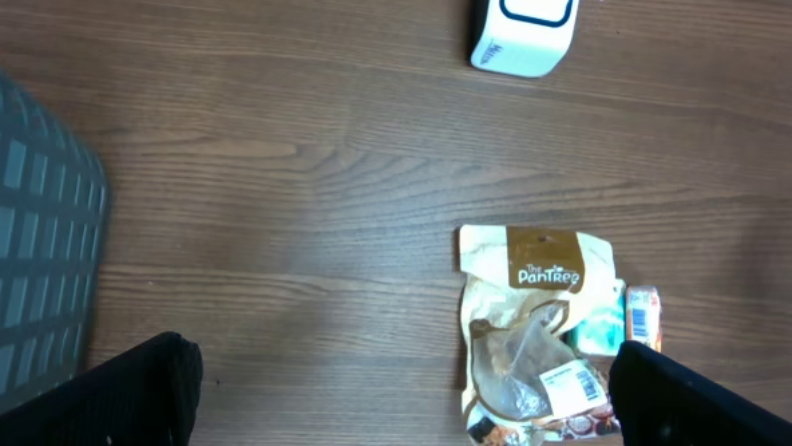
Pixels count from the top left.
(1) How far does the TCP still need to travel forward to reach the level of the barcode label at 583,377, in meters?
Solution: 0.202 m forward.
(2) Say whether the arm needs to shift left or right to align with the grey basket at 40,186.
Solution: left
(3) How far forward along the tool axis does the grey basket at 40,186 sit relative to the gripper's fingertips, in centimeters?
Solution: 16.2 cm.
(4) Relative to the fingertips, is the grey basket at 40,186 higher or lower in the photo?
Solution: In the photo, the grey basket at 40,186 appears higher than the fingertips.
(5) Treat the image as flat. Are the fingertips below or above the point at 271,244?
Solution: The fingertips appear below the point at 271,244 in the image.
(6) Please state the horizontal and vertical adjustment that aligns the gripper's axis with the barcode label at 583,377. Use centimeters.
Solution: Aligning the claw with the barcode label at 583,377 in the tool frame takes 16.0 cm to the right and 22.6 cm down.
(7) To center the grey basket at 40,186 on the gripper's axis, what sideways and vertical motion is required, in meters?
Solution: To line the gripper up with the grey basket at 40,186 in its own frame, it should move 0.212 m to the left and 0.029 m down.
